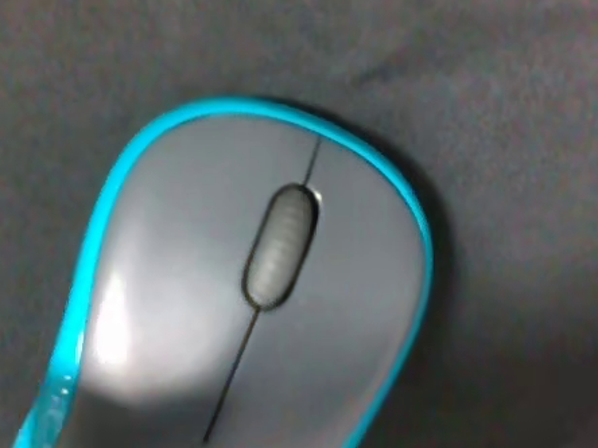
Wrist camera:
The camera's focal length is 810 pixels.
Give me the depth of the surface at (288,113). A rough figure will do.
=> 14 cm
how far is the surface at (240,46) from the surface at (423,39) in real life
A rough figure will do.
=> 3 cm
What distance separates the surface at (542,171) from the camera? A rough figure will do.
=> 16 cm
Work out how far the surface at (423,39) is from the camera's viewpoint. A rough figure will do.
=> 16 cm
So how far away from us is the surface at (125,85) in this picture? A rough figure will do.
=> 16 cm
